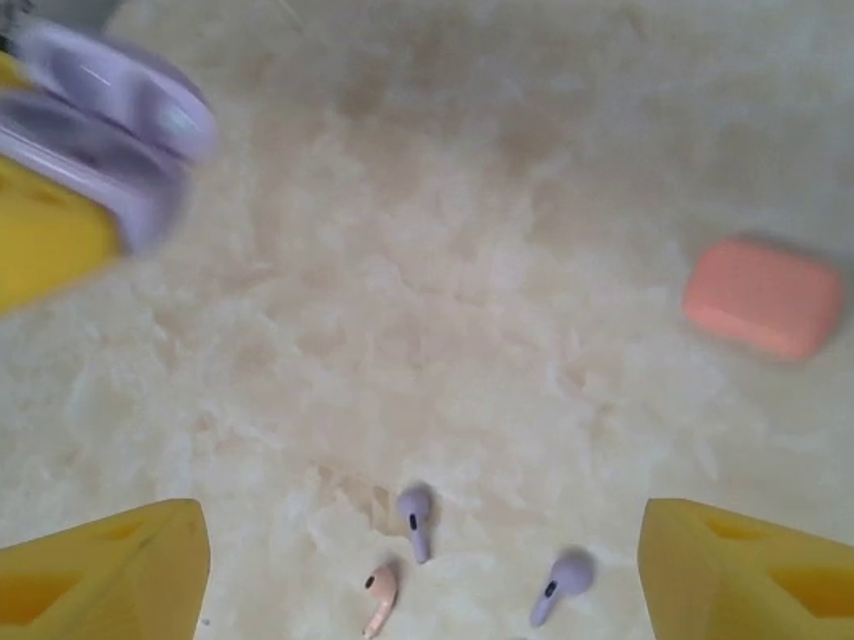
Picture-wise, does getting the lid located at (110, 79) to the purple earbud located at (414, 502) require moving it down or up?
=> down
In the photo, is the purple earbud right or left of the lid?
=> right
Would going 14 inches forward take the gripper's fingertips beyond the purple earbud? Return a boolean.
=> true
